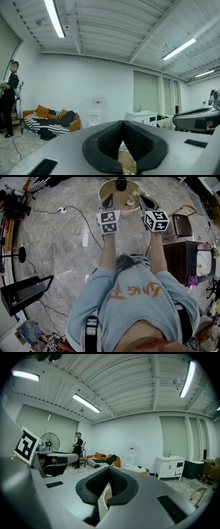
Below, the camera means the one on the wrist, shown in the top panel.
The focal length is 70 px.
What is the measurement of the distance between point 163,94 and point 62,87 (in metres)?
4.16

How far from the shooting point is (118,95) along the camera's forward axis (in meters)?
2.41

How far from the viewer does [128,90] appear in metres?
2.51

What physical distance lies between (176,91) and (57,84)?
237.51 inches

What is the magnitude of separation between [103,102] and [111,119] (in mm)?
627

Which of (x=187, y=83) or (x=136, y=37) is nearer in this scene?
(x=136, y=37)

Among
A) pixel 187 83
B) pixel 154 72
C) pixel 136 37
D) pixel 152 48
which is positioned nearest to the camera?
pixel 136 37

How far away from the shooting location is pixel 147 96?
271.1 cm

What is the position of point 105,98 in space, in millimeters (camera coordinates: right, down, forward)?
(-165, 368, 2321)

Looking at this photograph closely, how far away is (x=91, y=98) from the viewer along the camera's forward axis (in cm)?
225.9

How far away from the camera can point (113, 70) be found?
2578 mm

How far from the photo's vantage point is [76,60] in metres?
2.42

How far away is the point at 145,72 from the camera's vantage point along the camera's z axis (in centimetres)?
282.9

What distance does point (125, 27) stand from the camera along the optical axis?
1364mm

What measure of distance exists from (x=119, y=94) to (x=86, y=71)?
1.40m

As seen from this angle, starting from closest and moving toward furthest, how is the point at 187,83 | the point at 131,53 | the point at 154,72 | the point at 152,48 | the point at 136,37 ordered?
the point at 136,37 < the point at 152,48 < the point at 131,53 < the point at 154,72 < the point at 187,83

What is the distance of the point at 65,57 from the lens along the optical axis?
7.798 feet

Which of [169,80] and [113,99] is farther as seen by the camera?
[169,80]

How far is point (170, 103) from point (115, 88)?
3148 millimetres

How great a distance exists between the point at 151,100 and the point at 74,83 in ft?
10.15

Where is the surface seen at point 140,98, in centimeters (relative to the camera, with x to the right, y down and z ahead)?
(119.3, 43.9, 262.4)

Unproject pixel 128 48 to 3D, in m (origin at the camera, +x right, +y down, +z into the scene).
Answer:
(0.585, -1.310, 2.058)

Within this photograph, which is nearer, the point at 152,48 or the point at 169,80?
the point at 152,48
